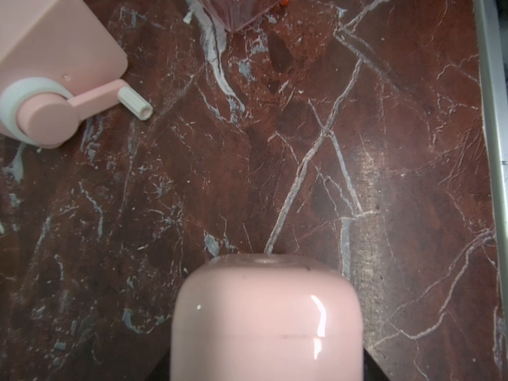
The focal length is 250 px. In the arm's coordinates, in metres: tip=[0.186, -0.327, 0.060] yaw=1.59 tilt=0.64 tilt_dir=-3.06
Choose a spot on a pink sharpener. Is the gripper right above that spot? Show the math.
Pink sharpener: pixel (18, 53)
Where the gripper would land: (268, 308)
Gap right in the picture ≈ -0.116 m
Gap up in the picture ≈ 0.119 m
Picture right, in the arm's axes = (cos(yaw), sin(yaw)) = (cos(1.59), sin(1.59)) = (-0.019, 1.000)
Picture up, in the arm's axes = (-sin(yaw), cos(yaw)) = (-1.000, -0.019)
Move = gap right · picture right + gap up · picture up = -0.116 · (-0.019, 1.000) + 0.119 · (-1.000, -0.019) = (-0.117, -0.118) m
New position = tip + move = (0.186, -0.327) + (-0.117, -0.118) = (0.069, -0.445) m
Distance to move = √((-0.117)² + (-0.118)²) = 0.166 m
Lined up (within 0.02 m)? 0.166 ≥ 0.02, so no
